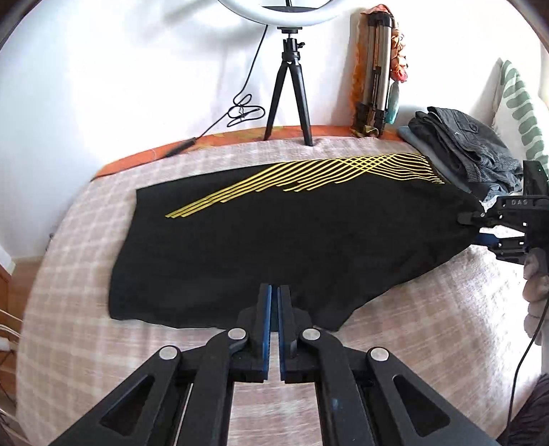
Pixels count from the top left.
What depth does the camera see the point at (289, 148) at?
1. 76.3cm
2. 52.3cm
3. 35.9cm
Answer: 3
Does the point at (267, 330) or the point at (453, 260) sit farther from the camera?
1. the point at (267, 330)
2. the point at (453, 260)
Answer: 2
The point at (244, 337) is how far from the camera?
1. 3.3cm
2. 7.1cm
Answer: 2
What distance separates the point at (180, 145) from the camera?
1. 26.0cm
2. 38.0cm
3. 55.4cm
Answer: 2
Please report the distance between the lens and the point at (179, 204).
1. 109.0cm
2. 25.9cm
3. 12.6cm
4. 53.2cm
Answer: 2
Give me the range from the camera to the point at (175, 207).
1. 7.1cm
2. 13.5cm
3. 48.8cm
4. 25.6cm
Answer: 4
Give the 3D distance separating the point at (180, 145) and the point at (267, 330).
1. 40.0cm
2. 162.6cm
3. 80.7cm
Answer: 1
